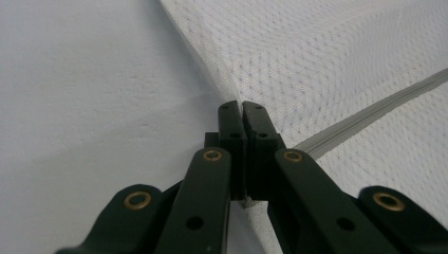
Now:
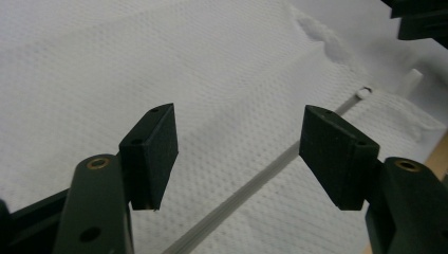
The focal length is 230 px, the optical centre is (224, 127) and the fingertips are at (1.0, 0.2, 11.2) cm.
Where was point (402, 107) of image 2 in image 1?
out of view
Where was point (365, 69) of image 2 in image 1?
out of view
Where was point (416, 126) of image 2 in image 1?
out of view
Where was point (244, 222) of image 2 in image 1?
[402, 127]
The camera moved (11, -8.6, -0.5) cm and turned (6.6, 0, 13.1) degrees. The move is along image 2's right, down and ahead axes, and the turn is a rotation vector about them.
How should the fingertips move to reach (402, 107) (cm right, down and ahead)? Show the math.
In image 1: out of view, so can't triangulate
Depth by eye ≈ 26.1 cm
Right of the camera ≈ 20.4 cm
Down from the camera ≈ -2.3 cm
From the fingertips = (right, down, depth) − fingertips = (20.4, -2.3, 26.1) − (1.0, 0.2, 11.2) = (19.4, -2.5, 14.9) cm
If I closed now, would that point be between the fingertips? no
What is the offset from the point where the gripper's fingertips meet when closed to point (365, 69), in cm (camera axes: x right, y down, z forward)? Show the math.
In image 1: out of view, so can't triangulate
Depth by eye ≈ 29.4 cm
Right of the camera ≈ 18.2 cm
Down from the camera ≈ -7.5 cm
From the fingertips = (right, down, depth) − fingertips = (18.2, -7.5, 29.4) − (1.0, 0.2, 11.2) = (17.2, -7.7, 18.2) cm
If I closed now, would that point be between the fingertips? no
